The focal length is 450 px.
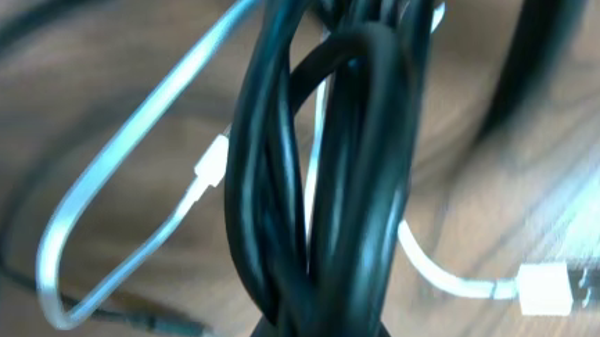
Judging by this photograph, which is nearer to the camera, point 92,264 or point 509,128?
point 92,264

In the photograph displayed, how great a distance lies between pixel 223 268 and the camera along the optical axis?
0.247m

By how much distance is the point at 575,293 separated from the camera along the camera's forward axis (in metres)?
0.318

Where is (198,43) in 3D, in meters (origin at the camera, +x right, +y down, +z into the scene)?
(-0.066, -0.082, 0.300)

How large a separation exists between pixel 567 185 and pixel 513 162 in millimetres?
56

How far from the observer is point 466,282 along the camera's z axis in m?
0.293

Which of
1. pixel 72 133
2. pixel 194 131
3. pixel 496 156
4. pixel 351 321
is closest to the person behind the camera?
pixel 351 321

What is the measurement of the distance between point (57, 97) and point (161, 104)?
0.055 meters

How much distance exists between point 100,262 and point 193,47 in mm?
146

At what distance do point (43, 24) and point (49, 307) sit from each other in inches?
6.39

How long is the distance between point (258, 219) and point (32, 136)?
21.1cm

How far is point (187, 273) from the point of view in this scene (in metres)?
0.240

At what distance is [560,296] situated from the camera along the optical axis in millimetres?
313

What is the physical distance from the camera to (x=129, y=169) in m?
0.253

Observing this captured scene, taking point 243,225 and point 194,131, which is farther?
point 194,131

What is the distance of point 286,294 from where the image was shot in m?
0.077

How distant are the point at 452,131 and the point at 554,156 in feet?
0.342

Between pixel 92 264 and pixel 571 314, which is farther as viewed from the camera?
pixel 571 314

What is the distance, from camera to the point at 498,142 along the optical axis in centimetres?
35.5

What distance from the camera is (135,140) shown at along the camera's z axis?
0.260 meters

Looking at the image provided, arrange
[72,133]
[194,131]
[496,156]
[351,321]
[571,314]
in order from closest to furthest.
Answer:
[351,321] < [72,133] < [194,131] < [571,314] < [496,156]

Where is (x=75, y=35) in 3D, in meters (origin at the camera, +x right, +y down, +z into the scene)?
(-0.133, -0.079, 0.274)

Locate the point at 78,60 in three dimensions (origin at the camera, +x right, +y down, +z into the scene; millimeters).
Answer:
(-128, -63, 268)
